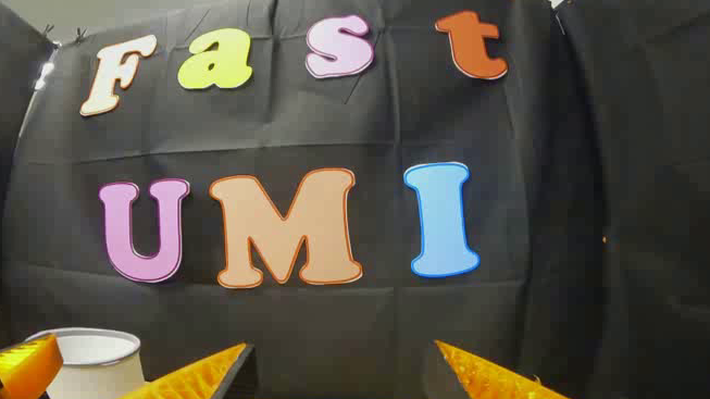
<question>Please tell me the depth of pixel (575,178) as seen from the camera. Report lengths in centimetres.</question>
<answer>65.5 centimetres</answer>
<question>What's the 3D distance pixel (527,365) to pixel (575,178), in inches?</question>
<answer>18.0 inches</answer>
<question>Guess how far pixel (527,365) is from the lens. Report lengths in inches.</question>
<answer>24.4 inches</answer>
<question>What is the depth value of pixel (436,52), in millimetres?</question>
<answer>707 millimetres</answer>
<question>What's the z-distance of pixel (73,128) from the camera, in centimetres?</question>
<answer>69.5 centimetres</answer>
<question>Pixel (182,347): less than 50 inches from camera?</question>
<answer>yes</answer>
